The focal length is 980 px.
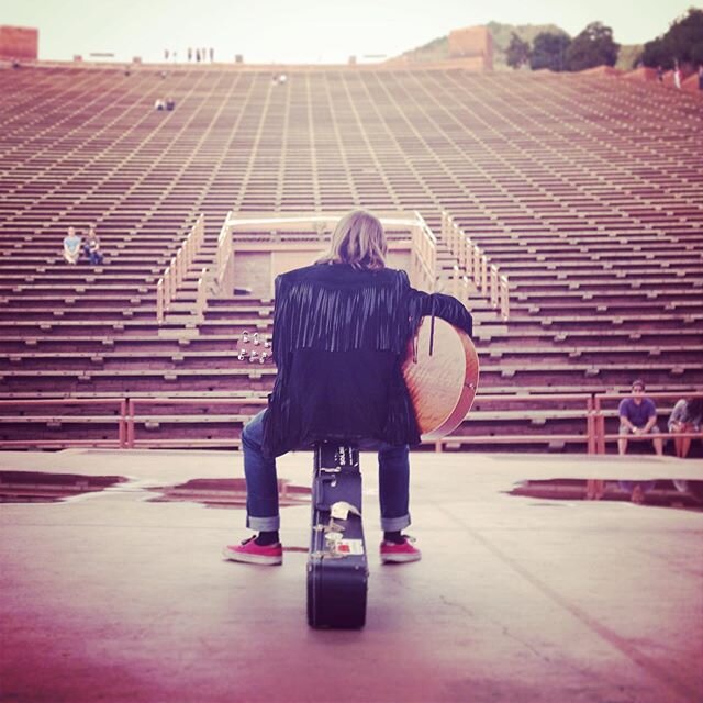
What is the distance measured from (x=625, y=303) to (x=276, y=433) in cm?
1226

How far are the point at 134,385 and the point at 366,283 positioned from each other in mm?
9889

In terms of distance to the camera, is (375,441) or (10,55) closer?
(375,441)

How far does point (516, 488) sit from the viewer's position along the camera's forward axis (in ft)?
21.1

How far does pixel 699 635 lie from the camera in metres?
2.62

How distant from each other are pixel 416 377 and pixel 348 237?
1.68 feet

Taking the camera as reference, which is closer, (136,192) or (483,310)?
(483,310)

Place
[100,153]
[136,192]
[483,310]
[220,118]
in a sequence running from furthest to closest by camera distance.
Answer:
[220,118] > [100,153] > [136,192] > [483,310]

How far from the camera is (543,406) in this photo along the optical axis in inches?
477

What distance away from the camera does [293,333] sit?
320 cm

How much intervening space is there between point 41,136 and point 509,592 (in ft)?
90.2

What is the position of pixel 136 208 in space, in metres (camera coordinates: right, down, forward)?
(-4.55, -3.04, 20.83)

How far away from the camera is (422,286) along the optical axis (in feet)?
60.4

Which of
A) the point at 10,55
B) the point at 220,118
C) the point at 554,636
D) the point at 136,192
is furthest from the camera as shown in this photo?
the point at 10,55

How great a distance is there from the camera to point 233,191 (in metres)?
22.7

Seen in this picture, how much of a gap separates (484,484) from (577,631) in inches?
158

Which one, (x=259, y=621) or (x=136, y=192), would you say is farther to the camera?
(x=136, y=192)

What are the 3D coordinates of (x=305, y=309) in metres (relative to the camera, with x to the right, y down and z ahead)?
(-0.15, -0.14, 3.19)

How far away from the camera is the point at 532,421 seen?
11.7 meters

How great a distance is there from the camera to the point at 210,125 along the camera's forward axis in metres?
31.2

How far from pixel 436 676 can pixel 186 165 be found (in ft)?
80.4

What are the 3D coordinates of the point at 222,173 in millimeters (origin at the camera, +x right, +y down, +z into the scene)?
(-3254, -4500, 24766)

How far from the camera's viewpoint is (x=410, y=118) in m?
32.5
